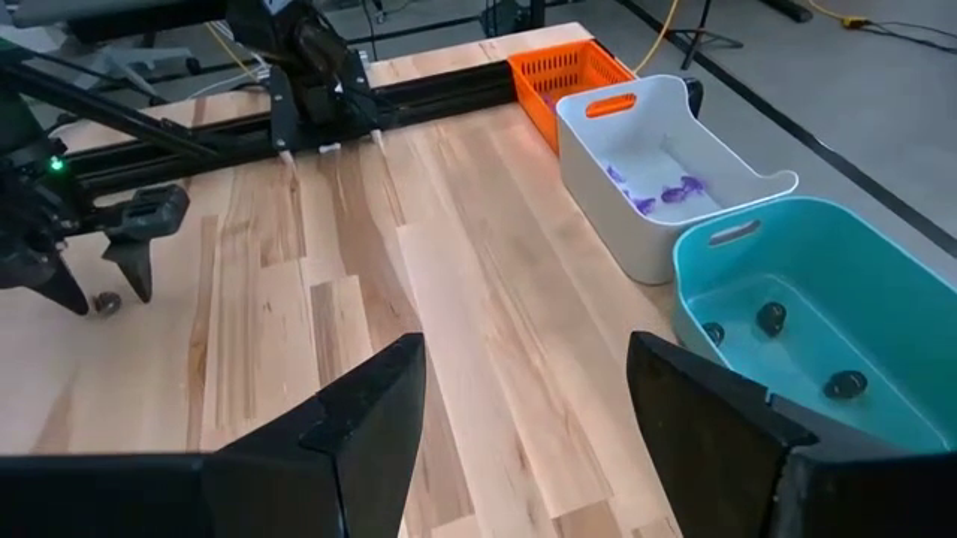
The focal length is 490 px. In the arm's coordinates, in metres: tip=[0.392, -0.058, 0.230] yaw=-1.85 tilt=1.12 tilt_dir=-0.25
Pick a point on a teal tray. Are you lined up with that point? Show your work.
Teal tray: at (897, 299)
Going straight down, the gripper lands: below the image
Gap right in the image ≈ 0.259 m
Gap up in the image ≈ 0.148 m
Image right, in the arm's axes = (cos(yaw), sin(yaw)) = (cos(-1.85), sin(-1.85)) = (-0.276, -0.961)
Image up, in the arm's axes = (-sin(yaw), cos(yaw)) = (0.961, -0.276)
Move = gap right * image right + gap up * image up = 0.259 * (-0.276, -0.961) + 0.148 * (0.961, -0.276) = (0.071, -0.290) m
New position = tip + move = (0.392, -0.058) + (0.071, -0.290) = (0.463, -0.348) m
Length of the move = sqrt(0.071^2 + (-0.290)^2) = 0.299 m
Lined up (within 0.02 m)? 0.299 >= 0.02, so no
